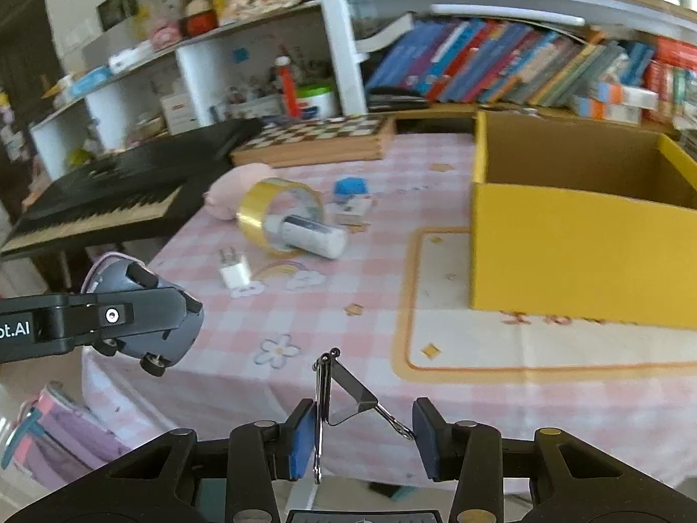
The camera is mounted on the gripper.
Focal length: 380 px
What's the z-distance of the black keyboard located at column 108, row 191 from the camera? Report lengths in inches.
I'd estimate 28.8 in.
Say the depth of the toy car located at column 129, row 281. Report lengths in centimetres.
The camera is 14.2 cm from the toy car located at column 129, row 281.
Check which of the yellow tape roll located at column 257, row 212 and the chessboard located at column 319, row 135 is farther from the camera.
It's the chessboard.
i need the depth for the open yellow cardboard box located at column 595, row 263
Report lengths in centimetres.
About 25.5 cm.
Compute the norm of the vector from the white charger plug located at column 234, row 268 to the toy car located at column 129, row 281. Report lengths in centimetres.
Estimated: 25.0 cm.
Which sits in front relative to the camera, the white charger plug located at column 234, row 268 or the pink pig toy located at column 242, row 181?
The white charger plug is nearer.
